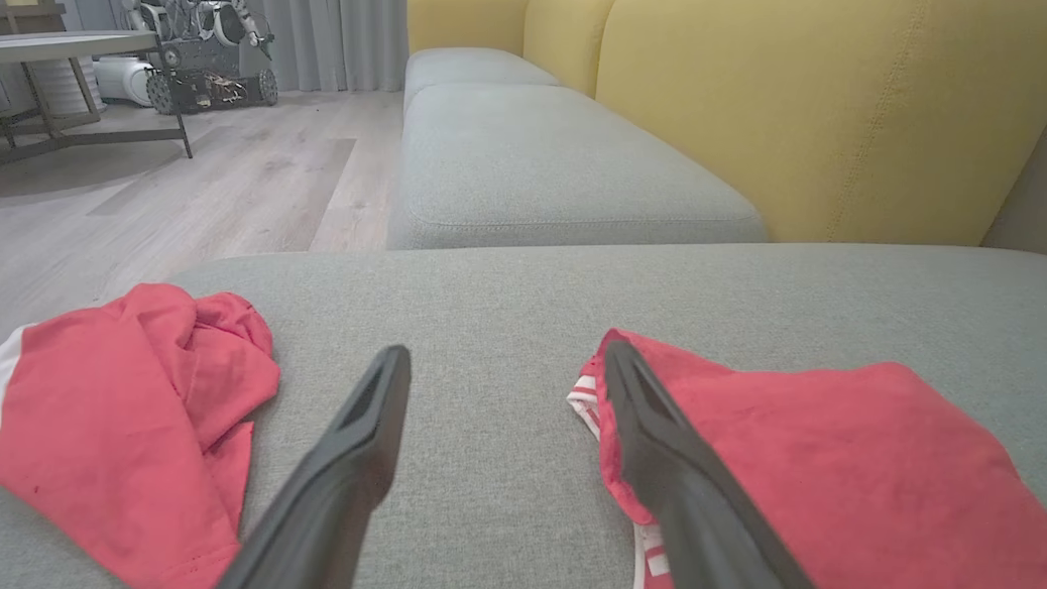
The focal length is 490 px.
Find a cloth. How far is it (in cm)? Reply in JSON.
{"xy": [121, 388], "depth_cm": 24.9}
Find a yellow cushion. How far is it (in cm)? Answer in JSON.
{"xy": [847, 79], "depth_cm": 63.7}
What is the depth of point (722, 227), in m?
0.71
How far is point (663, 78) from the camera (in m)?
1.12
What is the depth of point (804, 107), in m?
0.71
